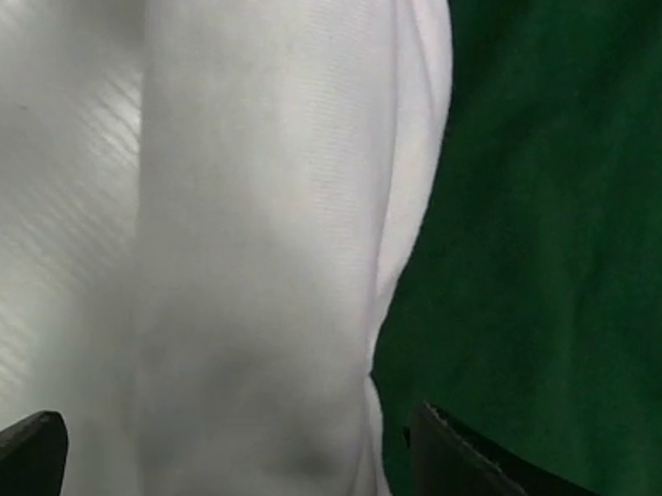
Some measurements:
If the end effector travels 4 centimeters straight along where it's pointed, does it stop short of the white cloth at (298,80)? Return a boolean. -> False
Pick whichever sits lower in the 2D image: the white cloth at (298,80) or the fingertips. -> The fingertips
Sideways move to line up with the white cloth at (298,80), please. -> 1.2 centimeters to the right
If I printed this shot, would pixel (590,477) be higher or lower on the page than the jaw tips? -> Lower
